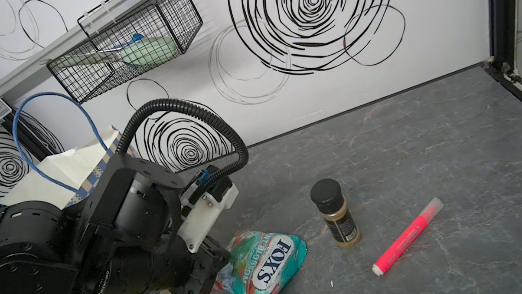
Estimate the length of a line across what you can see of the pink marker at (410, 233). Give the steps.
Real size ≈ 13.5 cm
Edges: (375, 273), (440, 201)
Size in the image = √((440 − 375)² + (273 − 201)²) = 97 px
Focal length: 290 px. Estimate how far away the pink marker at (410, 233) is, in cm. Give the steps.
Distance = focal length × real size ÷ size in the image = 290 × 13.5 ÷ 97 = 40.4 cm
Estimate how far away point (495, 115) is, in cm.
47.4
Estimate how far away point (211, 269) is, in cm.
32.4
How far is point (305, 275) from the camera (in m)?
0.431
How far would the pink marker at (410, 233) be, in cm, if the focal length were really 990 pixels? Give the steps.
Distance = focal length × real size ÷ size in the image = 990 × 13.5 ÷ 97 = 137.8 cm
